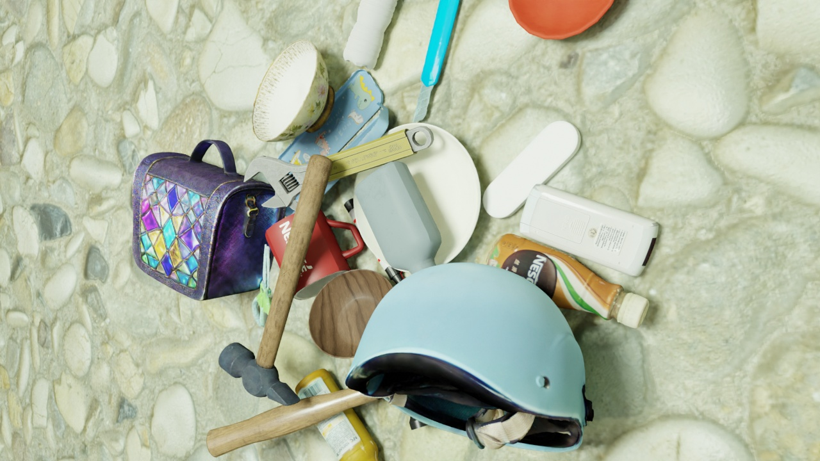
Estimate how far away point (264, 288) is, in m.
0.837
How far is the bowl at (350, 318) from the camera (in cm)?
74.2
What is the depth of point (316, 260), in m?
0.757
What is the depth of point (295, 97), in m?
0.764
